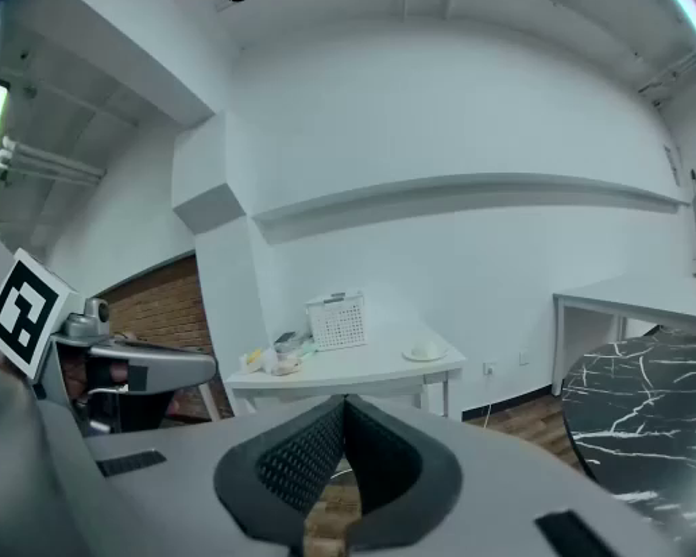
Range to the spot at (424, 252)? (in millimetres) Answer: 1096
Distance between the plate near (422, 356) and the spot at (412, 134) please
(in millimetres) Answer: 1072
Quick check: how far is the spot at (408, 228) from the spot at (424, 252)? (in millimetres) Answer: 163
